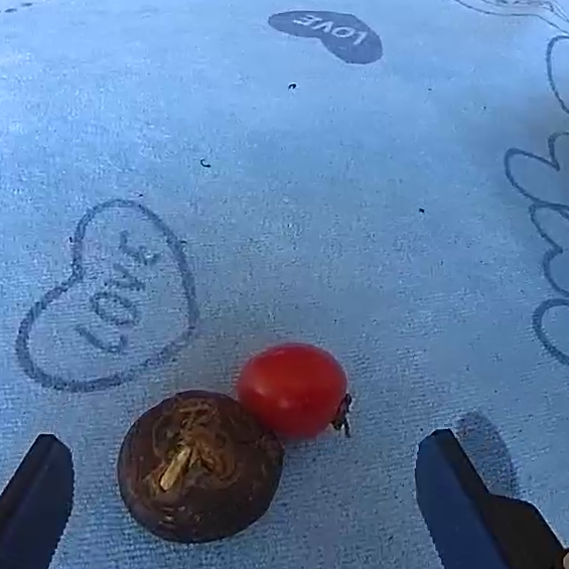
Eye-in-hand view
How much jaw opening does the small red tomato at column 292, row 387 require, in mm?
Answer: About 29 millimeters
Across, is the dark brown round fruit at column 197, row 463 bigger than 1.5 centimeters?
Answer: Yes
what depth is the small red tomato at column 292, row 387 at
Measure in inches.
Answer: About 6.3 inches
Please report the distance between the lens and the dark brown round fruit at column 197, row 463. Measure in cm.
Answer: About 13.9 centimeters
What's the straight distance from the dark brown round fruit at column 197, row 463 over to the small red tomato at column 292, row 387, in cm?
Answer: About 3.4 centimeters
